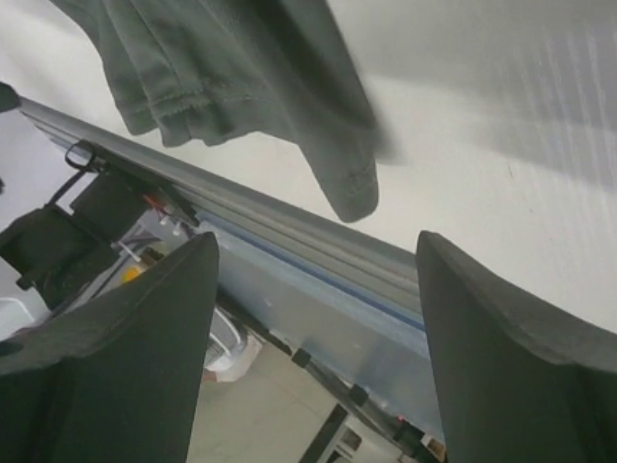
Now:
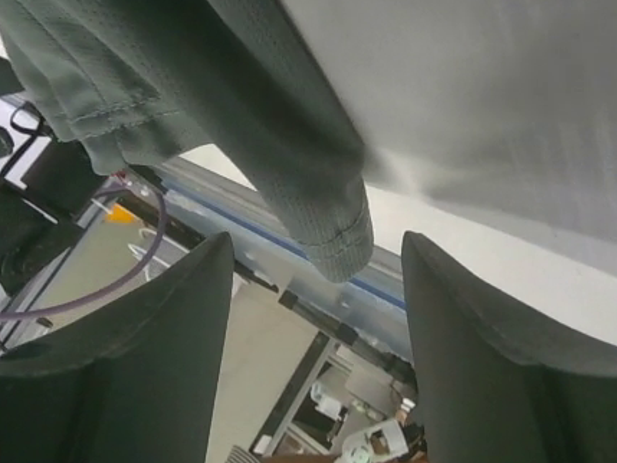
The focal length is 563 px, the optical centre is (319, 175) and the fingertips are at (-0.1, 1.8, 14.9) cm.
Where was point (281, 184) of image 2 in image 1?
[311, 133]
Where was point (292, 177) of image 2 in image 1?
[320, 127]
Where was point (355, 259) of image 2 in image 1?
[363, 203]
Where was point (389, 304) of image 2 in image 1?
[402, 323]
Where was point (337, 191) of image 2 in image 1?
[352, 142]
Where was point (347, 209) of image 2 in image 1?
[358, 158]
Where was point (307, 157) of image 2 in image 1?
[331, 112]
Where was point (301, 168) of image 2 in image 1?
[327, 120]
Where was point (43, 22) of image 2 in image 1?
[147, 21]
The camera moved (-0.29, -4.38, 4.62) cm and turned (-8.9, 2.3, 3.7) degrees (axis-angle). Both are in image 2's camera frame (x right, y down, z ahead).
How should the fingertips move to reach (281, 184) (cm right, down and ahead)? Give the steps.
In image 1: (311, 133)
Lens distortion: small
Without the rotation = (311, 133) rotated by (8.9, -2.3, -3.7) degrees = (282, 45)
Shift in y = 45 - 184 = -139 px
Pixels from centre = 45 - 175 = -130 px
Depth = (focal length · move down - pixels from centre · move ahead) / shift = (563 · (-4.38) - (-130) · 4.62) / (-139) = (-2465.94 - (-600.6)) / (-139) = -1865.34 / (-139) = 13.4 cm
Right of the camera = (x - centre x) · depth / focal length = (281 - 319) · 13.4 / 563 = -0.9 cm
Down from the camera = (y - centre y) · depth / focal length = (184 - 175) · 13.4 / 563 = 0.2 cm
From the fingertips = (right, down, depth) - fingertips = (-0.9, 0.2, 13.4) - (-0.1, 1.8, 14.9) = (-0.8, -1.6, -1.5) cm
Between the fingers? no
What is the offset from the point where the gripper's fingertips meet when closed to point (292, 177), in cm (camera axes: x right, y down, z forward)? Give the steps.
In image 1: (320, 127)
Lens distortion: small
Without the rotation = (320, 127) rotated by (8.9, -2.3, -3.7) degrees = (291, 38)
Shift in y = 38 - 177 = -139 px
Pixels from centre = 38 - 175 = -137 px
Depth = (focal length · move down - pixels from centre · move ahead) / shift = (563 · (-4.38) - (-137) · 4.62) / (-139) = (-2465.94 - (-632.94)) / (-139) = -1833 / (-139) = 13.2 cm
Right of the camera = (x - centre x) · depth / focal length = (292 - 319) · 13.2 / 563 = -0.6 cm
Down from the camera = (y - centre y) · depth / focal length = (177 - 175) · 13.2 / 563 = 0.0 cm
From the fingertips = (right, down, depth) - fingertips = (-0.6, 0.0, 13.2) - (-0.1, 1.8, 14.9) = (-0.5, -1.8, -1.7) cm
Between the fingers? no
